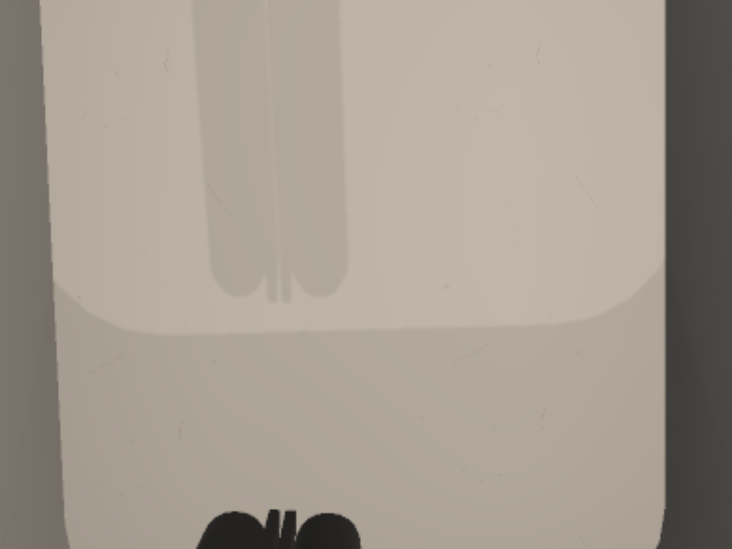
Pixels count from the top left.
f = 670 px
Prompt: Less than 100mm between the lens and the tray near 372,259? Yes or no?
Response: No

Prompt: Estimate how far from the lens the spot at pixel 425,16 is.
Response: 161mm

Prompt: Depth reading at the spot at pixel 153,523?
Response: 162mm

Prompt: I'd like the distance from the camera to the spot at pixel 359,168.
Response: 161mm

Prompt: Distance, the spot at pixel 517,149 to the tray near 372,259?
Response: 44mm

